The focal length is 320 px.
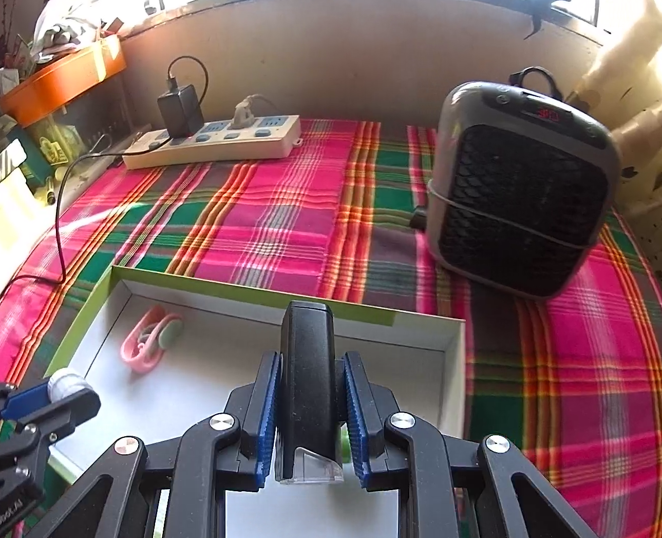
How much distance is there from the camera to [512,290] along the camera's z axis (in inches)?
7.50

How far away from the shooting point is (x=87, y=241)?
27.3 cm

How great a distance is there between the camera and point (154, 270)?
0.773 ft

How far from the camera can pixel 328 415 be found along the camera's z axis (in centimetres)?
9.7

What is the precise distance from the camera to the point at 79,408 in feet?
0.371

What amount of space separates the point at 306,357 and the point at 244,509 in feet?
0.325

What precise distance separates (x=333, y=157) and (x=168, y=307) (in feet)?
0.766

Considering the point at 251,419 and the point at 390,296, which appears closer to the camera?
the point at 251,419

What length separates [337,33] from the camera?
13.94 inches

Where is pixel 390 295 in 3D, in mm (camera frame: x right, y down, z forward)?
(40, 18, 209)

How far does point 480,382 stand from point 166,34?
0.630 m

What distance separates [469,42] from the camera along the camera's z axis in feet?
1.028

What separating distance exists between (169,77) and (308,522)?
462 mm

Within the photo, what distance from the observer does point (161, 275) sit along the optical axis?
18.5cm

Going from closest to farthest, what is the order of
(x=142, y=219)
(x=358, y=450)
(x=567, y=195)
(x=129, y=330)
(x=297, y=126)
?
(x=358, y=450) < (x=567, y=195) < (x=129, y=330) < (x=142, y=219) < (x=297, y=126)

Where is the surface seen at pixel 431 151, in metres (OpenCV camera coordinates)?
(0.119, -0.138, 0.342)

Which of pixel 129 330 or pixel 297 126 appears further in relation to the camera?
pixel 297 126

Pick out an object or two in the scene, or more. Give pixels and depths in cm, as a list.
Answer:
- grey heater (521,193): 14.8 cm
- box (258,296): 17.7 cm
